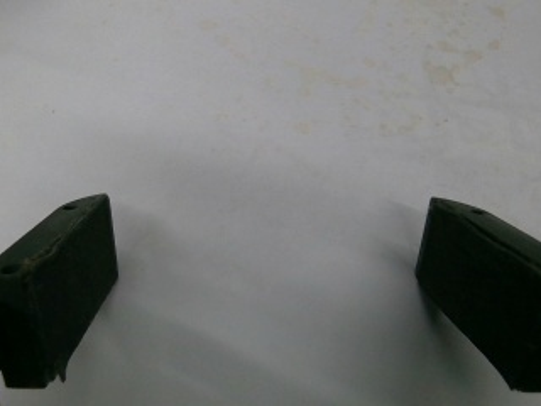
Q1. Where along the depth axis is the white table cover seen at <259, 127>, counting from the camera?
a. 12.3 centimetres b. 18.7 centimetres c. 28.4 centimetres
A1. a.

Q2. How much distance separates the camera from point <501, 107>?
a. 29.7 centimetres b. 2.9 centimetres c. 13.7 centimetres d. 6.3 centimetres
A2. c.

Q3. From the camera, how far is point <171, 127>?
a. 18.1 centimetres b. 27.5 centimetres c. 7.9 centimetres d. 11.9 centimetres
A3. d.

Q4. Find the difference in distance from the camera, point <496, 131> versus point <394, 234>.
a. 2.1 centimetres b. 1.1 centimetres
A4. a.

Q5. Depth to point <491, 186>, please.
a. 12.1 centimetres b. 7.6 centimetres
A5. a.

